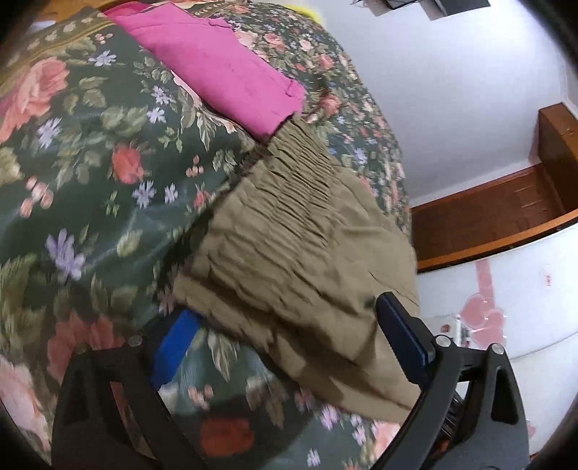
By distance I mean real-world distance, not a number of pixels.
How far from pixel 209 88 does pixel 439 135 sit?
6.458ft

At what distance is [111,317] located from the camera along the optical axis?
80 millimetres

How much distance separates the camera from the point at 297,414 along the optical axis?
0.089 meters

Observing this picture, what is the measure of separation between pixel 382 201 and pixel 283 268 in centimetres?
32.7

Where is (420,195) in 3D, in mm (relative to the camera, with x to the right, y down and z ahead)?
(1460, -426, 2159)

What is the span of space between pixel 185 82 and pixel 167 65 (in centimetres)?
2.7

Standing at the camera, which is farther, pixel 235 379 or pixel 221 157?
pixel 221 157

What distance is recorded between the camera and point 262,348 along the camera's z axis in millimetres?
102

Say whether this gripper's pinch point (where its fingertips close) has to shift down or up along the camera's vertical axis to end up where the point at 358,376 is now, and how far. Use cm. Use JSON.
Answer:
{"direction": "down", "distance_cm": 4.1}

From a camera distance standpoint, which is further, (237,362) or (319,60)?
(319,60)

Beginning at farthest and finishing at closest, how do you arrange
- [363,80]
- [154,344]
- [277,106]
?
[363,80] > [277,106] > [154,344]

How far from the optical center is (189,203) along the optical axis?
13.2 centimetres

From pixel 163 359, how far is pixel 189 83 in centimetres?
20.6

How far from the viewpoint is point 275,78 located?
0.802 feet

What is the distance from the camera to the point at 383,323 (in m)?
0.098

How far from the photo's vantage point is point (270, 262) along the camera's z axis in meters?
0.101

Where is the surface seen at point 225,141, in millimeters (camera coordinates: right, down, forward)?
(-50, -70, 156)

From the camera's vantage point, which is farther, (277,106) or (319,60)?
(319,60)

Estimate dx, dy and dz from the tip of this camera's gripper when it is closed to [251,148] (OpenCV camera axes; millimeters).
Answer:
(-34, -109, 54)

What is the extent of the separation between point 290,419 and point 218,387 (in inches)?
1.66

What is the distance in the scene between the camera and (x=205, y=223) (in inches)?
5.28

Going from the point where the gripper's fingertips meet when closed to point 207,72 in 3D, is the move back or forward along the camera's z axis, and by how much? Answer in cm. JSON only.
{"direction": "forward", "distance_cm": 2.6}

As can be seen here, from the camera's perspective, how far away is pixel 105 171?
8.1 centimetres

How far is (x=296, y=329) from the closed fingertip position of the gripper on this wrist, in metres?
0.033

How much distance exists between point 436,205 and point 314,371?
8.163 ft

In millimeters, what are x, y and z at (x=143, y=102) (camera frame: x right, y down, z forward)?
(-88, -78, 94)

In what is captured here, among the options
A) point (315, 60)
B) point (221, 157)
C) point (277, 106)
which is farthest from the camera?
point (315, 60)
